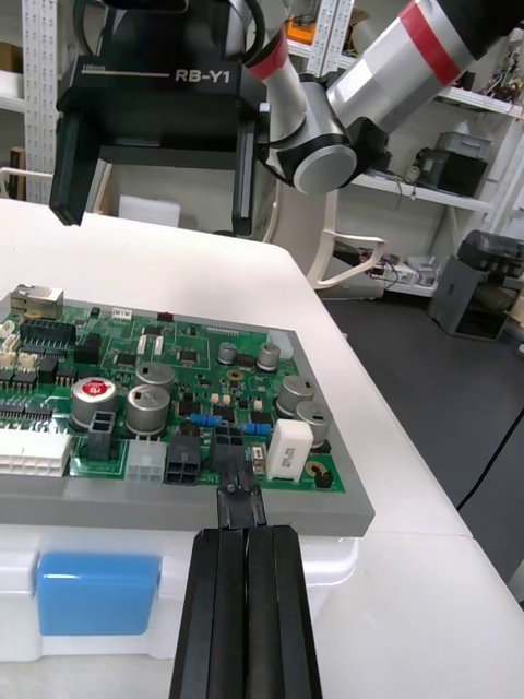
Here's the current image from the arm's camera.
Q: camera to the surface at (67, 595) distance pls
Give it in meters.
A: It's roughly 0.181 meters from the lens.
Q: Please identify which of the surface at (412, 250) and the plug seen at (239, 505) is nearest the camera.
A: I'd say the plug seen at (239, 505).
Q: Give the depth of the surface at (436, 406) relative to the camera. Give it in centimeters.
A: Roughly 226.5 centimeters.
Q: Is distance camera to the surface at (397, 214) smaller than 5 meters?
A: yes
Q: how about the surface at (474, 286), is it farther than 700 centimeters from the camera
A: no
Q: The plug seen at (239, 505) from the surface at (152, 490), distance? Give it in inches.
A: Just about 2.4 inches.
